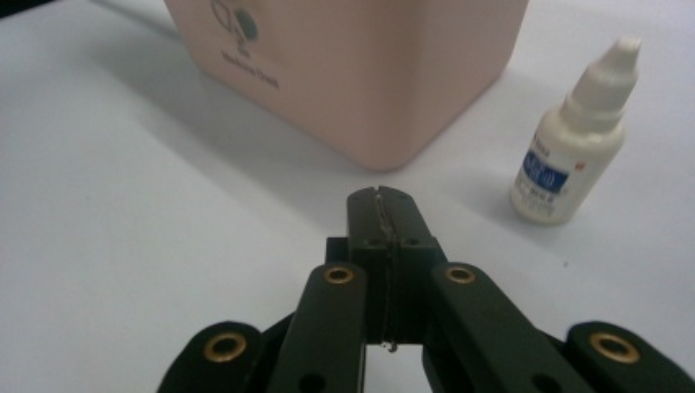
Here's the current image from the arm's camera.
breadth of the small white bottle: 0.029 m
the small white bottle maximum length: 0.081 m
